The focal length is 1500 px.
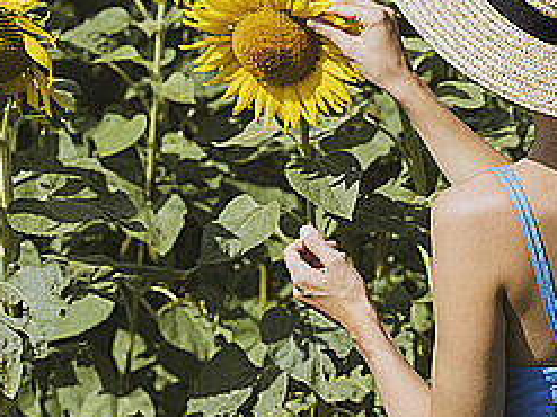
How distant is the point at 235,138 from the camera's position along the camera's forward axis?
2773 millimetres

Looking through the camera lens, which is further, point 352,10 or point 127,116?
point 127,116

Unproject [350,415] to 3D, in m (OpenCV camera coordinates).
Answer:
(0.13, 0.39, 2.81)

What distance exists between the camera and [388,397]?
1985 millimetres

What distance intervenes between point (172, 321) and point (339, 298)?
1.02 meters

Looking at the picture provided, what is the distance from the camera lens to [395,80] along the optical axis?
208 centimetres

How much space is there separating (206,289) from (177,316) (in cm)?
8

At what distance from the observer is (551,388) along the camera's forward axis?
6.42 ft

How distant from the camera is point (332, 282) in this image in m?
2.04

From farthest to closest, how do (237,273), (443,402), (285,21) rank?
1. (237,273)
2. (285,21)
3. (443,402)

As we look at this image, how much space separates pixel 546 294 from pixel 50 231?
1008 mm

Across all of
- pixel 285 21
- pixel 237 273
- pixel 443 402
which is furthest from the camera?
pixel 237 273

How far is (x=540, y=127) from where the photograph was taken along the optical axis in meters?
1.93

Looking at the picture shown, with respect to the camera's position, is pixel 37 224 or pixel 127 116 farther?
pixel 127 116

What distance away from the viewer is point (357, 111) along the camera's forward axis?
9.00 ft

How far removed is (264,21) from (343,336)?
596 mm

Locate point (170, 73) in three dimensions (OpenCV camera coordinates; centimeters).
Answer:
(-23, -29, 322)

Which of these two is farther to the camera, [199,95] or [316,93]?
[199,95]

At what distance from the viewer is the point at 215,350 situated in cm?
298

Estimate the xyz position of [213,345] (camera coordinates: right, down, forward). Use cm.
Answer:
(-13, 27, 298)

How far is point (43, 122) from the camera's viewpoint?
2.47 metres

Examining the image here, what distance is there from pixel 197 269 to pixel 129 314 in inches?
6.5

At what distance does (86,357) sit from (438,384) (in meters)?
1.30
